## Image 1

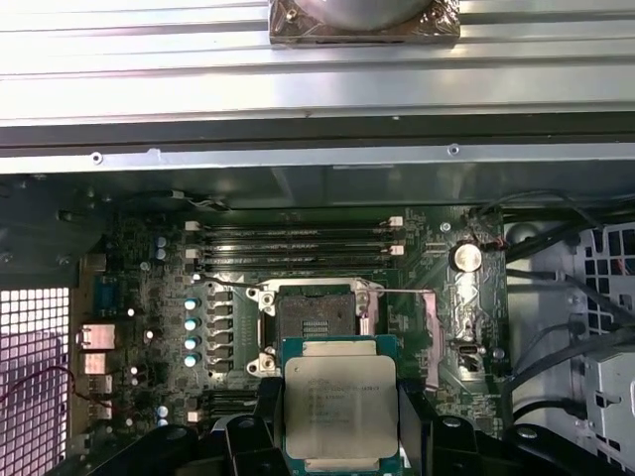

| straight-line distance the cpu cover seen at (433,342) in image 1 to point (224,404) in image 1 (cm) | 15.9 |
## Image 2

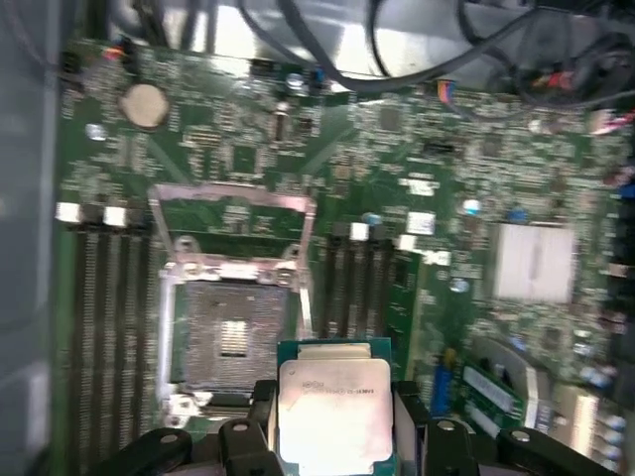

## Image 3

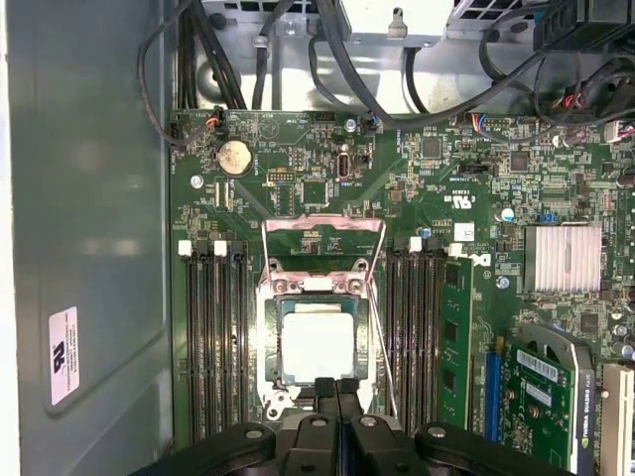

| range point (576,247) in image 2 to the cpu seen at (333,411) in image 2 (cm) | 17.5 |
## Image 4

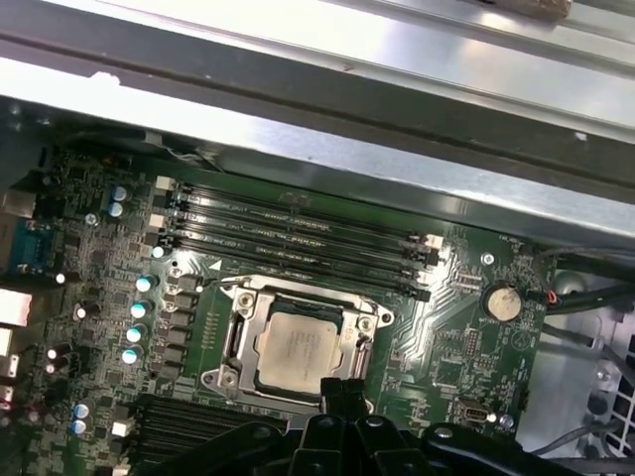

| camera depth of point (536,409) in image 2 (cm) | 15.2 |
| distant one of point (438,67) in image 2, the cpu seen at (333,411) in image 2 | point (438,67) in image 2 |
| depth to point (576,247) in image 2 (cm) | 22.4 |
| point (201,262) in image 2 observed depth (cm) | 19.6 |
